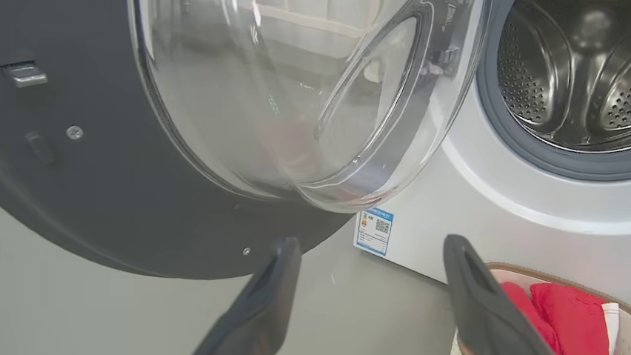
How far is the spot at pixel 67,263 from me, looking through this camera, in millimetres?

~649 mm

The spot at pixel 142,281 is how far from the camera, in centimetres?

~63.3 cm

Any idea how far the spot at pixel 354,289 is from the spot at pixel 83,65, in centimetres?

~55.1 cm

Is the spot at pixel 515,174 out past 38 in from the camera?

No

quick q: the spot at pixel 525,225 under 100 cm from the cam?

Yes

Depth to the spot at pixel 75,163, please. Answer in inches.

~8.7 in

